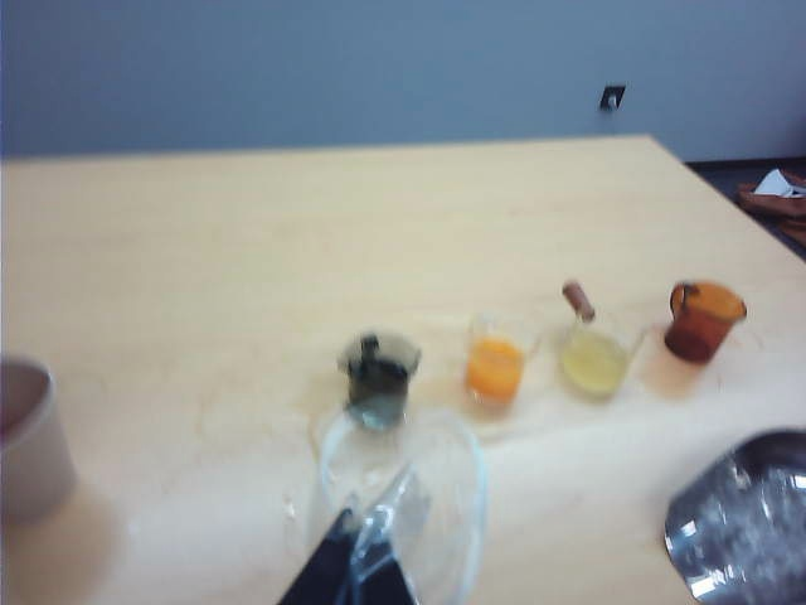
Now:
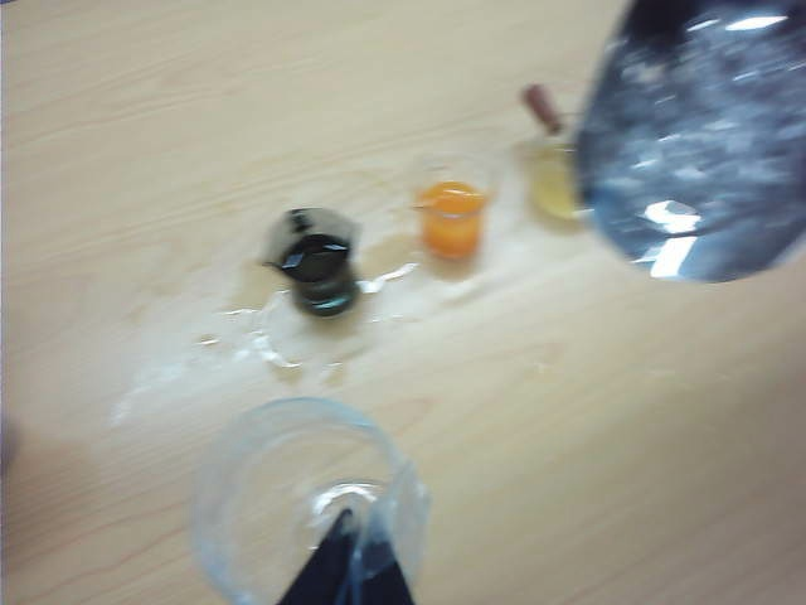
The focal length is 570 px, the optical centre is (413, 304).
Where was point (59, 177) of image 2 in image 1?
[169, 284]
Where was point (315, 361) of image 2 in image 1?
[358, 466]
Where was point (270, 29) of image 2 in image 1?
[360, 213]
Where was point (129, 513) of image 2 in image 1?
[162, 572]
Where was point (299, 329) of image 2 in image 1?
[348, 437]
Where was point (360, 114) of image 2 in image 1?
[423, 282]
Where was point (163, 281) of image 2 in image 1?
[237, 377]
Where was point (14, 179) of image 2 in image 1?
[130, 279]
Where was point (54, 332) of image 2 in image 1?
[134, 401]
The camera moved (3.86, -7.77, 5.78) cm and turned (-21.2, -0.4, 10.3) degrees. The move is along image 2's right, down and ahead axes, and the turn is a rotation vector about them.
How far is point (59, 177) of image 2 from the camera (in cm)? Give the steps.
Match in image 1: (169, 284)
Lens distortion: small
Corrected for the turn = (169, 284) rotated by (21.2, 0.4, -10.3) degrees = (137, 110)
Disparity in x = 137 − 59 = 78 px
Pixels from centre = 137 − 413 = -276 px
Depth = (focal length × move right − pixels from centre × move ahead) / disparity = (570 × 3.86 − (-276) × 5.78) / 78 = (2200.2 − (-1595.28)) / 78 = 3795.48 / 78 = 48.7 cm
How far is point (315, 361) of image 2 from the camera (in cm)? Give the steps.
Match in image 1: (358, 466)
Lens distortion: small
Corrected for the turn = (358, 466) rotated by (21.2, 0.4, -10.3) degrees = (374, 258)
Disparity in y = 258 − 361 = -103 px
Pixels from centre = 258 − 304 = -46 px
Depth = (focal length × move down − pixels from centre × move ahead) / disparity = (570 × (-7.77) − (-46) × 5.78) / (-103) = (-4428.9 − (-265.88)) / (-103) = -4163.02 / (-103) = 40.4 cm
